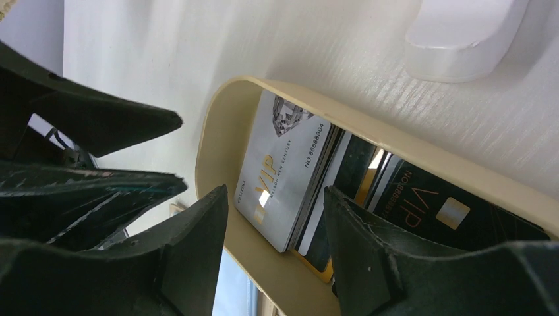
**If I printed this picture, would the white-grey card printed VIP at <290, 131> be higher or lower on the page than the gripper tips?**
higher

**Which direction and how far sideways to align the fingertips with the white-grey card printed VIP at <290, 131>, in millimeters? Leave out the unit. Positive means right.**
+8

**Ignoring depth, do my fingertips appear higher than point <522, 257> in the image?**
yes

